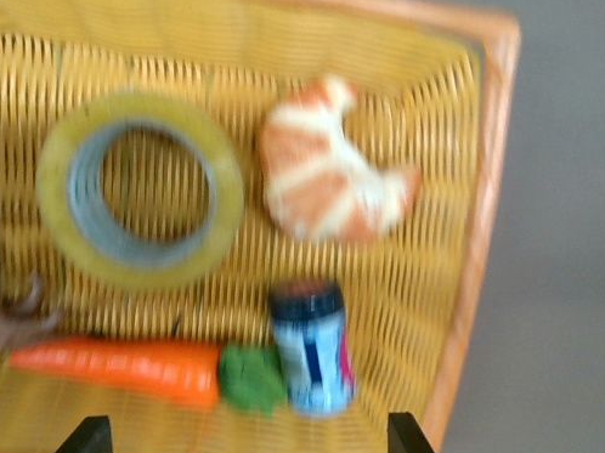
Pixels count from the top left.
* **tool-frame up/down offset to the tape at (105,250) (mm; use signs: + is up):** 47
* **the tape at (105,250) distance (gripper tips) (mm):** 151
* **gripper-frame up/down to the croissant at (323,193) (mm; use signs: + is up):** 79
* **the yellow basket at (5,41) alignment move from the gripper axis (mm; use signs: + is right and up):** (-150, 168)
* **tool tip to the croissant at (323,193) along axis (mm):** 105
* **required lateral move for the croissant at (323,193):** right
